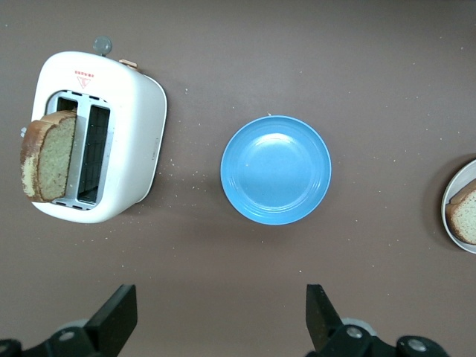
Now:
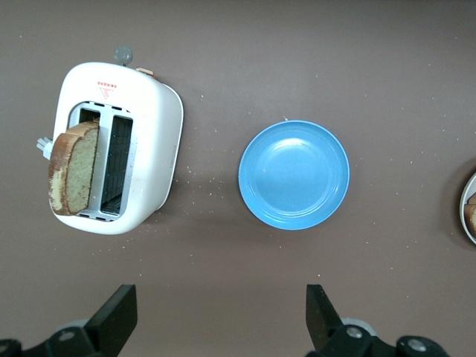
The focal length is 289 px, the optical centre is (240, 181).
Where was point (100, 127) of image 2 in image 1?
[77, 116]
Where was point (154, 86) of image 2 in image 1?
[132, 76]
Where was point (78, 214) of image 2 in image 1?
[54, 202]
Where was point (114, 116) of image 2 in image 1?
[92, 105]
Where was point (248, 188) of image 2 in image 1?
[231, 182]
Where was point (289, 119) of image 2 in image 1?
[272, 114]
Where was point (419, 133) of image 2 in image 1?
[402, 131]
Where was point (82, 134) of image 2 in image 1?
[57, 122]
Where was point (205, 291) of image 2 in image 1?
[187, 284]
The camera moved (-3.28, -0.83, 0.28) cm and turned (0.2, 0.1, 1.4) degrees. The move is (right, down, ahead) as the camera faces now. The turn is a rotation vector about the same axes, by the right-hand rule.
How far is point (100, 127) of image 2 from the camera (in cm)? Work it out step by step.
Same point in image 1: (77, 116)
Lens distortion: small
Without the rotation = (77, 116) rotated by (-0.2, -0.1, -1.4) degrees = (75, 121)
Disparity in x = 75 − 100 = -25 px
Pixels from centre = 75 − 240 = -165 px
Depth = (focal length × move right − pixels from centre × move ahead) ÷ disparity = (289 × (-3.28) − (-165) × 0.28) ÷ (-25) = (-947.92 − (-46.2)) ÷ (-25) = -901.72 ÷ (-25) = 36.1 cm
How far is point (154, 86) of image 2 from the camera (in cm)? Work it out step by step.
Same point in image 1: (132, 76)
Lens distortion: small
Without the rotation = (132, 76) rotated by (-0.2, -0.1, -1.4) degrees = (129, 80)
Disparity in x = 129 − 154 = -25 px
Pixels from centre = 129 − 240 = -111 px
Depth = (focal length × move right − pixels from centre × move ahead) ÷ disparity = (289 × (-3.28) − (-111) × 0.28) ÷ (-25) = (-947.92 − (-31.08)) ÷ (-25) = -916.84 ÷ (-25) = 36.7 cm
